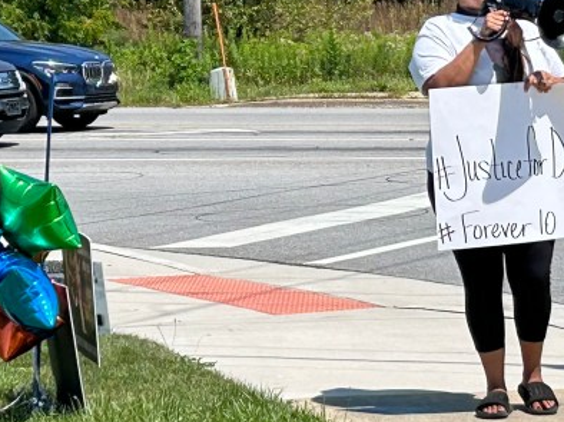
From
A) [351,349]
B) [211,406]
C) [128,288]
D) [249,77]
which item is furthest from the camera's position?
[249,77]

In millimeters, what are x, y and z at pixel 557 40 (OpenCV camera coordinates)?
(1028, -635, 6639)

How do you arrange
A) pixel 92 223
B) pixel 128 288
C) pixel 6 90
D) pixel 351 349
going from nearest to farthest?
pixel 351 349
pixel 128 288
pixel 92 223
pixel 6 90

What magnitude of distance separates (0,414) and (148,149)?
13.5 meters

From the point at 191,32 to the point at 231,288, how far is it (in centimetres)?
2089

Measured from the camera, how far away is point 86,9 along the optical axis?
110 feet

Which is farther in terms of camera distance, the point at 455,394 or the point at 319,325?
the point at 319,325

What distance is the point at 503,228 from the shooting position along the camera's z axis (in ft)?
22.2

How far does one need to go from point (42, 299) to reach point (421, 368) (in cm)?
242

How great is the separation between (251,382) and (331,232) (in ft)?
18.3

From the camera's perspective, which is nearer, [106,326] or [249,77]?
[106,326]

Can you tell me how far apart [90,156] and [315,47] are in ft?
43.6

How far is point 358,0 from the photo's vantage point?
40181 mm

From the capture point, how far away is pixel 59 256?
11022 mm

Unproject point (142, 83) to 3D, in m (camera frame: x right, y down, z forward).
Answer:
(-2.38, -2.17, 30.43)

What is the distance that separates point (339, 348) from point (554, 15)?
8.43 ft

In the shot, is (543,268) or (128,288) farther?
(128,288)

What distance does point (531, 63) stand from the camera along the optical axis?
6.82 meters

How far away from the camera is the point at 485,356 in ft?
22.7

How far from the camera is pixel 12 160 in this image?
62.5 feet

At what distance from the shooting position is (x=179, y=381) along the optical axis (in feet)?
24.0

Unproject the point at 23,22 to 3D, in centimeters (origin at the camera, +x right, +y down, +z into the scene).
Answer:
(-479, -350, 3308)

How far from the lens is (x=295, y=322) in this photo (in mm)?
9380
